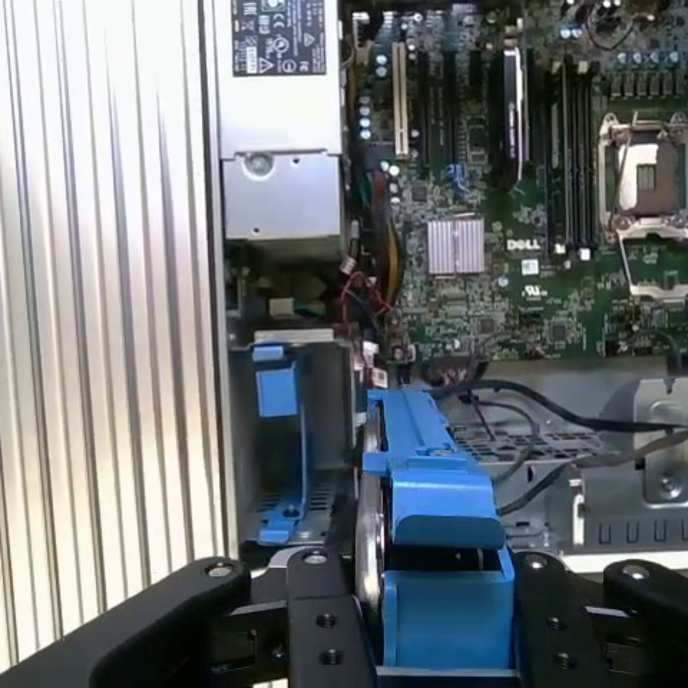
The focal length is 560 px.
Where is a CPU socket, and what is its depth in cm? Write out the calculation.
Pixel: (644, 156)
Edges: (639, 120), (659, 300)
Apparent size = √((659 - 639)² + (300 - 120)²) = 181 px
Physical size ≈ 14.7 cm
Distance from the camera = focal length · physical size / apparent size = 560 · 14.7 / 181 = 45.5 cm
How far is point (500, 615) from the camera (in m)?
0.09
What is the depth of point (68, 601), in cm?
48.2
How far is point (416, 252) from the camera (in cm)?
45.1
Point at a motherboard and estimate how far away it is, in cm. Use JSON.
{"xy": [558, 146], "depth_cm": 44.3}
